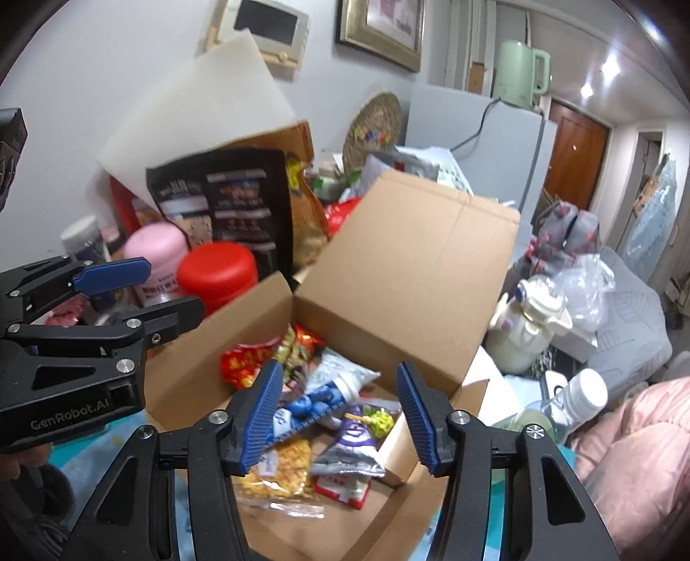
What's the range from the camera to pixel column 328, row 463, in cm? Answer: about 20.4 centimeters
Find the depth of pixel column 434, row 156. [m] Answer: about 0.579 meters
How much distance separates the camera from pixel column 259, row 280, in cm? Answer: about 38.0 centimeters
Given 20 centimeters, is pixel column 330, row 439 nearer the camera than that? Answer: no
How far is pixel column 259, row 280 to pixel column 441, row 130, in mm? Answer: about 769 millimeters
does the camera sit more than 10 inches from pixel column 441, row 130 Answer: yes
